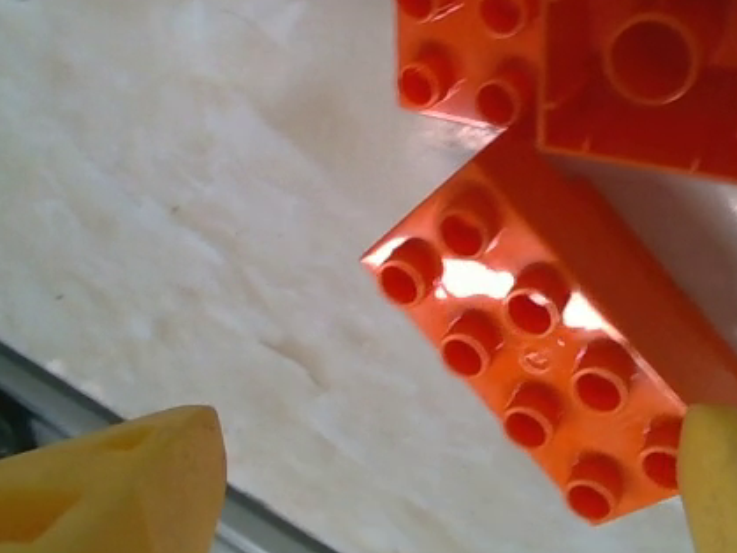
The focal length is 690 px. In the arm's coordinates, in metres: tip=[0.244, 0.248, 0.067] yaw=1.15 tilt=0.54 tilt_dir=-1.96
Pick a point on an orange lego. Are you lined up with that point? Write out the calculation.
Orange lego: pixel (561, 365)
Going straight down, the gripper lands at: (524, 343)
Gap right in the image ≈ 0.006 m
Gap up in the image ≈ -0.004 m
Image right, in the arm's axes = (cos(yaw), sin(yaw)) = (cos(1.15), sin(1.15)) = (0.408, 0.913)
Image up, in the arm's axes = (-sin(yaw), cos(yaw)) = (-0.913, 0.408)
Move = gap right · image right + gap up · image up = 0.006 · (0.408, 0.913) + (-0.004) · (-0.913, 0.408) = (0.006, 0.004) m
Target = tip + move = (0.244, 0.248) + (0.006, 0.004) = (0.250, 0.252) m
Length of the move = √(0.006² + 0.004²) = 0.007 m
Lined up (within 0.02 m)? 0.007 < 0.02, so yes
